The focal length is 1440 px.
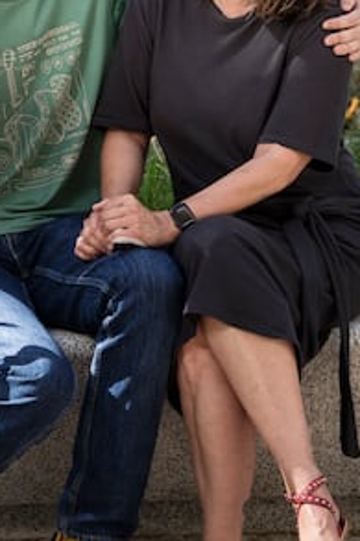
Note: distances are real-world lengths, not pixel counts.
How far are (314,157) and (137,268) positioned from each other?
1.41 feet

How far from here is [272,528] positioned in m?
3.41

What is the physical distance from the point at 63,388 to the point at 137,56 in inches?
30.1

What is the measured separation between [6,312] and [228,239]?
0.46m

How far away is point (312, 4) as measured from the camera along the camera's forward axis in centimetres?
294

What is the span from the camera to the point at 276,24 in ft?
9.70

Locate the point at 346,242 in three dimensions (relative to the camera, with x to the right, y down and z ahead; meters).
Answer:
(0.34, -0.06, 3.02)

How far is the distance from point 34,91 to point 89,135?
184mm

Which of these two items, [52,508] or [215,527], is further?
[52,508]

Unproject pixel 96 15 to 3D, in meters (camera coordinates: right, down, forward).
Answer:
(-0.18, -0.57, 3.17)

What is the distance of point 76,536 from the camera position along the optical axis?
2880 mm

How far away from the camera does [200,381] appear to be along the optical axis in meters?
2.81

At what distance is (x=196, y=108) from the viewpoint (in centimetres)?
301

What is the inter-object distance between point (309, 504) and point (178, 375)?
1.21ft

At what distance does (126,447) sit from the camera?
2.79 metres

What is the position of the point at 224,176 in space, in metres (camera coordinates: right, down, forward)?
(0.09, -0.20, 3.00)

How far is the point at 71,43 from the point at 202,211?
1.73ft

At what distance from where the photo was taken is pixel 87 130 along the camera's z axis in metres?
3.17

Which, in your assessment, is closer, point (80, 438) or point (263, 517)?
point (80, 438)

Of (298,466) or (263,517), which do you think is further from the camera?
(263,517)

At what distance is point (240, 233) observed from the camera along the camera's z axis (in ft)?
9.07
